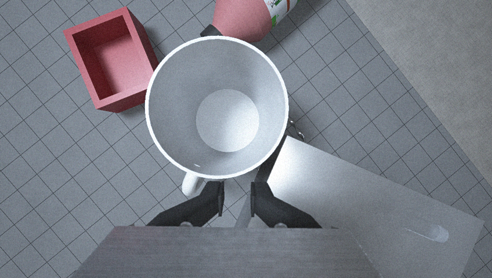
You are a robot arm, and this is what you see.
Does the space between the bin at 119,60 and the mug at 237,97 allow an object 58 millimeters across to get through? no
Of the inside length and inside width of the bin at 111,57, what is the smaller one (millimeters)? 54
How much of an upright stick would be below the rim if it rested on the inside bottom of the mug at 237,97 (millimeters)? 115
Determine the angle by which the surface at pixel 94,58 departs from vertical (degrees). 1
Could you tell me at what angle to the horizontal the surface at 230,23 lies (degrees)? 37
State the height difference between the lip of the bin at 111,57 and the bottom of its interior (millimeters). 32
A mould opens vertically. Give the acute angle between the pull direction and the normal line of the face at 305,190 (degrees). 0
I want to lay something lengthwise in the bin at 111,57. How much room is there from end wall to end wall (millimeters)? 71
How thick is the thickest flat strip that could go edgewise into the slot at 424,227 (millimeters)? 14
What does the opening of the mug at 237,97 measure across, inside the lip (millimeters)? 88
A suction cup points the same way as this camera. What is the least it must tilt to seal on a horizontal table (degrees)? 2
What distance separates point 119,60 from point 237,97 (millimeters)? 141
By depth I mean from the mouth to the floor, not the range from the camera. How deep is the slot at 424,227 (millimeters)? 8
